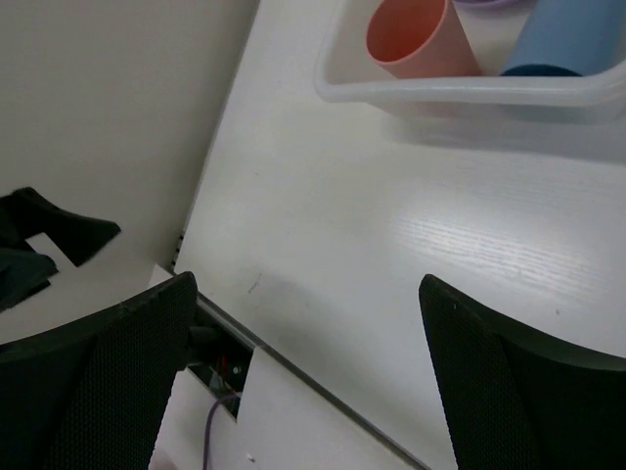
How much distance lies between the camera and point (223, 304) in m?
0.675

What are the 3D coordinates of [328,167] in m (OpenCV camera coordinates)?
(0.009, -0.094, 0.567)

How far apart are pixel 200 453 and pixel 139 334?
64.5 centimetres

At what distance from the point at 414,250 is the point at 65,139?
0.631m

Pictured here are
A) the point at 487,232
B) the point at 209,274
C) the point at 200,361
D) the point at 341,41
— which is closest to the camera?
the point at 487,232

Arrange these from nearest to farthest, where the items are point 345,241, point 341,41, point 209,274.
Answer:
1. point 341,41
2. point 345,241
3. point 209,274

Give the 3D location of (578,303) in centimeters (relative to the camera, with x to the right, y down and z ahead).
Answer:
(22.5, 6.2, 33.3)

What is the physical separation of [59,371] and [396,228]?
0.422 meters

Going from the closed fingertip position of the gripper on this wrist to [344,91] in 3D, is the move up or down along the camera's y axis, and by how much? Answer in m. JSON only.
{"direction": "up", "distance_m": 0.163}

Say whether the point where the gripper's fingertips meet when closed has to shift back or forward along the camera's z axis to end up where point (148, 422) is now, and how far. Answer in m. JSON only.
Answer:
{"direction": "back", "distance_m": 0.040}

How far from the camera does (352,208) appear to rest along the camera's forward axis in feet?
1.711

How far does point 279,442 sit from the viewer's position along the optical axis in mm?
521

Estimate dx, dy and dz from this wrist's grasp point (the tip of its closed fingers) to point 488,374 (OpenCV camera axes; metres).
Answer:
(0.044, 0.014, -0.062)

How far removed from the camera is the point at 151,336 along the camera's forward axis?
0.111m

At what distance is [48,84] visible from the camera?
63.4cm

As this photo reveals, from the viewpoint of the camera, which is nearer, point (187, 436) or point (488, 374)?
point (488, 374)

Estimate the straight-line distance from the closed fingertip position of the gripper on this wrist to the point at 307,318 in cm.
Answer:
40.3

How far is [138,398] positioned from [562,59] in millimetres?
365

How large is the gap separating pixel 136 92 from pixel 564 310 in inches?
30.25

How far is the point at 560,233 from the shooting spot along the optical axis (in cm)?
35.1

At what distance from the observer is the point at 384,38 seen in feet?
1.277

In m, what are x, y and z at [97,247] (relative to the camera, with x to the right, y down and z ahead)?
(-0.235, 0.016, 0.398)

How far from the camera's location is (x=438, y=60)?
357mm

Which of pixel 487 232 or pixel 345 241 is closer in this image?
pixel 487 232

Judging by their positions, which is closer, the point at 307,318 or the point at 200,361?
the point at 307,318

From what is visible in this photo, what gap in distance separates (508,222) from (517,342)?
0.337 meters

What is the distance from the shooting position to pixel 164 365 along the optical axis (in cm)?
12.0
